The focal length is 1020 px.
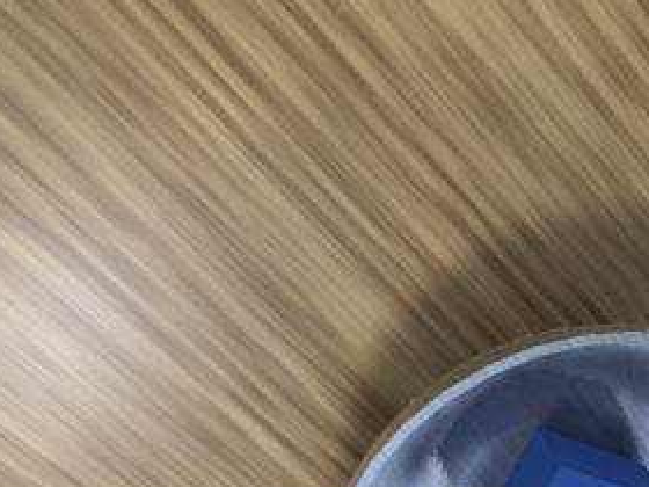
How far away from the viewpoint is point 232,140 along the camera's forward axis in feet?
0.888

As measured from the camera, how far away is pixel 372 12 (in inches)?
10.39

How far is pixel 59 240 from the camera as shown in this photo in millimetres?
274

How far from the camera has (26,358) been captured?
0.931 feet

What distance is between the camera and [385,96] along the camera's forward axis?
271 mm

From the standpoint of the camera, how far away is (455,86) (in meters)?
0.272
